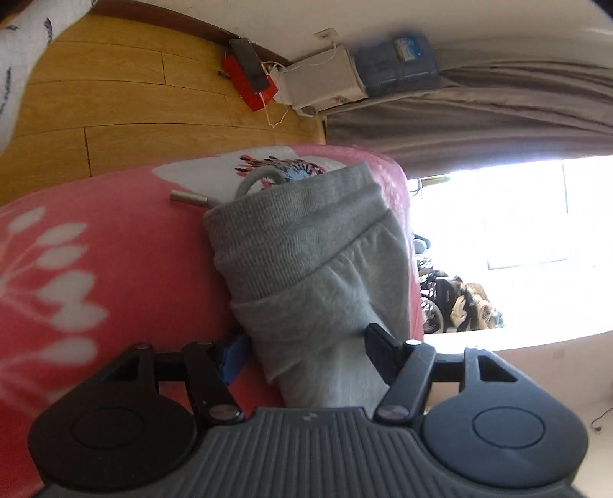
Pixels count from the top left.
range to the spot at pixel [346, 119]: 1452 mm.
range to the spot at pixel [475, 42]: 966 mm.
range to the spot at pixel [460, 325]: 1975 mm.
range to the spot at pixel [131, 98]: 510 mm.
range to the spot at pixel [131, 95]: 508 mm.
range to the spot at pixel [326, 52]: 1060 mm.
